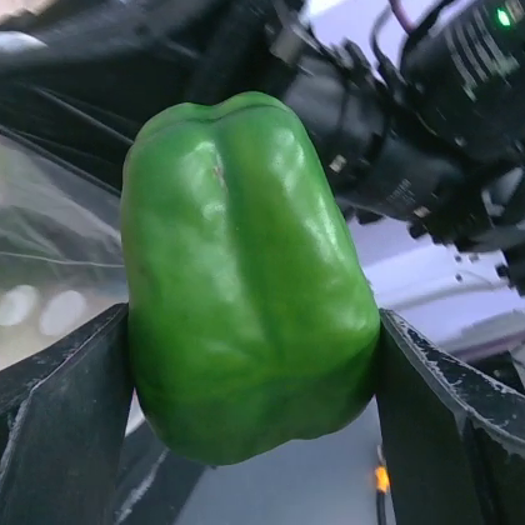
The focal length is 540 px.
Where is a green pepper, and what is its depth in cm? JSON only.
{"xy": [251, 300], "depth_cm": 12.4}
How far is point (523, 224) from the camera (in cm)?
31.3
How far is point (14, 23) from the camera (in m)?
0.403
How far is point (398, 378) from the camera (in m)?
0.112
